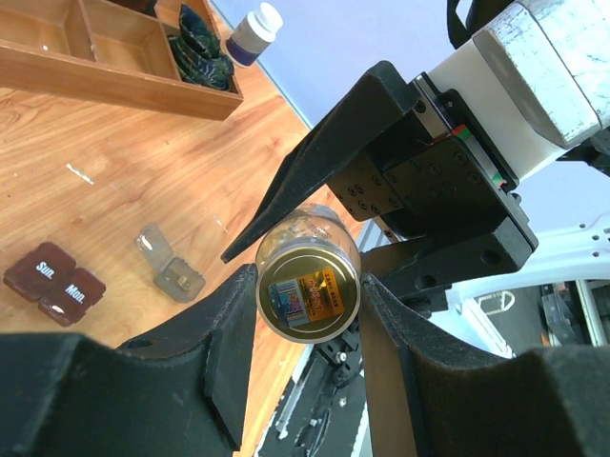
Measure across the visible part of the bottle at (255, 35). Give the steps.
True span ~ 4.8 cm
Edges: (241, 22), (266, 46)
Span in pixels = sqrt((266 - 241)**2 + (46 - 22)**2) = 35 px
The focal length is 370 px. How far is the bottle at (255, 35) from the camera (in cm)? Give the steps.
Distance from the camera = focal length * true span / span in pixels = 370 * 4.8 / 35 = 50.7 cm
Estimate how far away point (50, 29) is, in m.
0.37
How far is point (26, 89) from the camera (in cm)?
32.9
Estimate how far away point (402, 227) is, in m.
0.21
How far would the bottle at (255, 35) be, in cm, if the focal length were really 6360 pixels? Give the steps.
Distance from the camera = focal length * true span / span in pixels = 6360 * 4.8 / 35 = 872.2 cm
